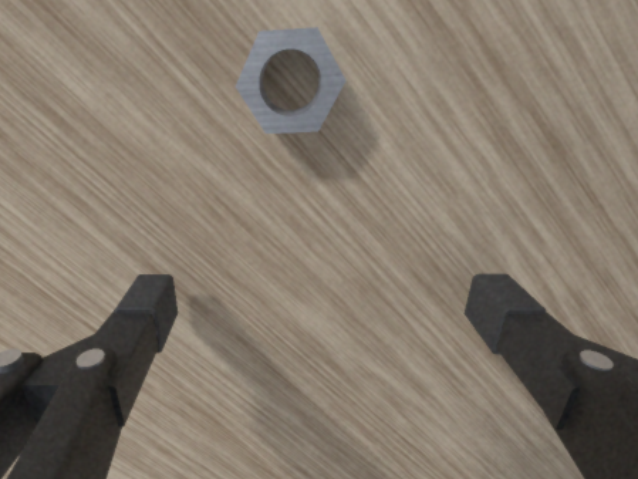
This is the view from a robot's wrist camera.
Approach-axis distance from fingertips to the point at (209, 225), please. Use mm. The point at (209, 225) is 8 mm ahead.
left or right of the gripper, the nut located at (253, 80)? From what I can see, left.
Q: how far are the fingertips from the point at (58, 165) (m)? The point at (58, 165) is 0.075 m away.
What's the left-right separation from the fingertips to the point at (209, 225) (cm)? 3.0 cm to the left, approximately.
